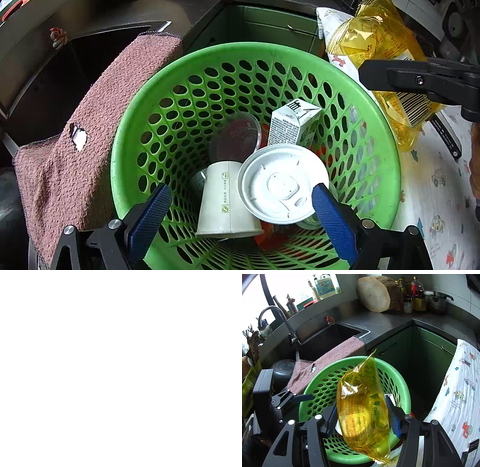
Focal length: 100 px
The Euclidean distance from the spot at pixel (369, 448) to the pink towel at (331, 357) measures 330 mm.
The distance between the camera and the green perforated basket at (403, 383) comes out to 182 mm.
The pink towel at (331, 357) lies at roughly 352 mm from the camera.
From the look of it, the spot at pixel (308, 437) is 47 mm from the camera.
The camera depth at the spot at pixel (430, 346) is 459 mm.
Between the sink at (325, 336) and the wooden chopping block at (375, 293), the nearer to the camera turns out to be the wooden chopping block.
In camera coordinates, the spot at pixel (287, 393) has a depth of 184 mm.
Of the two, the spot at pixel (344, 344) and the spot at pixel (322, 331), the one nearest the camera is the spot at pixel (344, 344).
